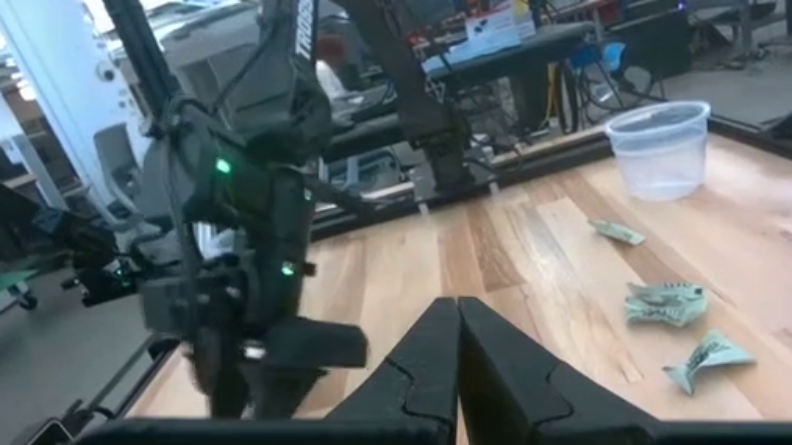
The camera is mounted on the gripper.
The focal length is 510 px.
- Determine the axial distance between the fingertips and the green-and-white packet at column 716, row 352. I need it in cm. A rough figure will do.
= 18
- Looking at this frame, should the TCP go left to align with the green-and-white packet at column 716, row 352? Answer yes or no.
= no
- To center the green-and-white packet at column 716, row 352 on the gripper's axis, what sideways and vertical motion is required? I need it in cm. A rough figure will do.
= 19 right; 13 down
